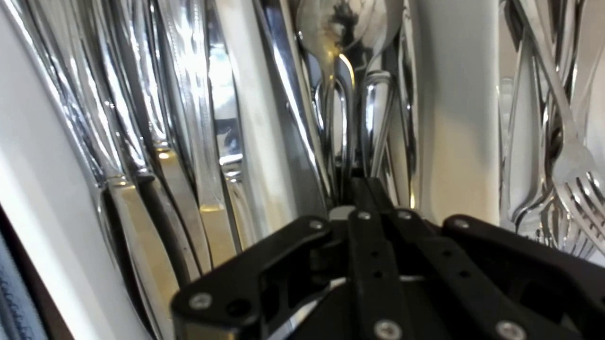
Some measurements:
Query: Give me the depth of the surface at (x=466, y=18). (in metres) Digits only.
Result: 0.138
Query: Measure how far the surface at (x=41, y=264) and the surface at (x=205, y=92) are from each other. (in metres) Digits only.
Result: 0.095
Query: Find the distance between the surface at (x=465, y=193) and the camera. (in metres) Digits only.
Result: 0.165
Query: How far does the surface at (x=205, y=92) lie from the point of view of this shot? (in metres) Digits only.
Result: 0.157
Query: depth of the surface at (x=41, y=264)
(in metres) Digits only.
Result: 0.136
Query: From the camera, how far is the surface at (x=392, y=158)? (in metres) Digits only.
Result: 0.182
Query: Depth estimate for the surface at (x=337, y=85), please. (in metres) Digits only.
Result: 0.165
Query: What's the distance to the surface at (x=580, y=89) from the camera position? (in metres) Digits only.
Result: 0.179
